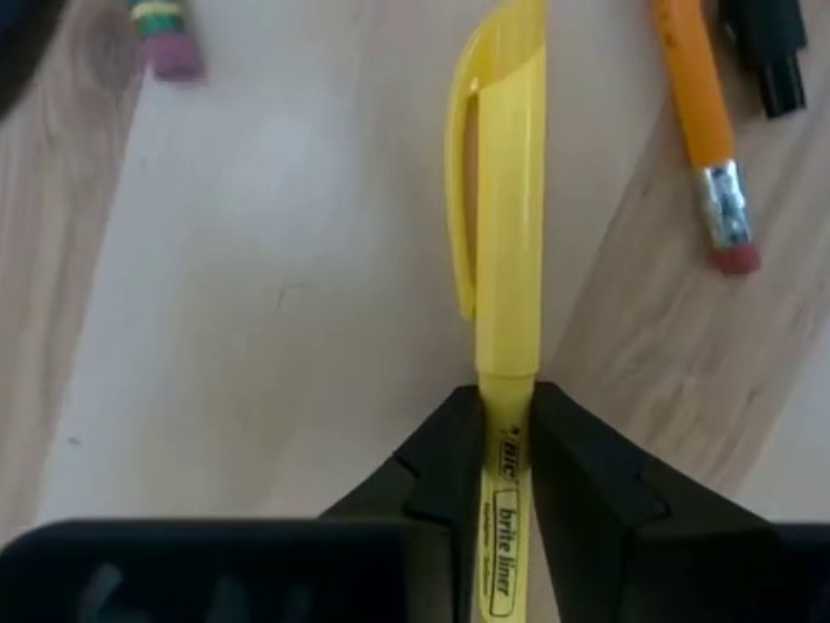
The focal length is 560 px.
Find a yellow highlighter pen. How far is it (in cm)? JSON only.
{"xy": [502, 225], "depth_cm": 8.1}
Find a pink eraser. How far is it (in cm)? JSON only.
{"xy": [737, 260], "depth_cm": 8.8}
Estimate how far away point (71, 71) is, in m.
0.09
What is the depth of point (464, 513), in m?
0.07
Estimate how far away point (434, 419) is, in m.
0.09
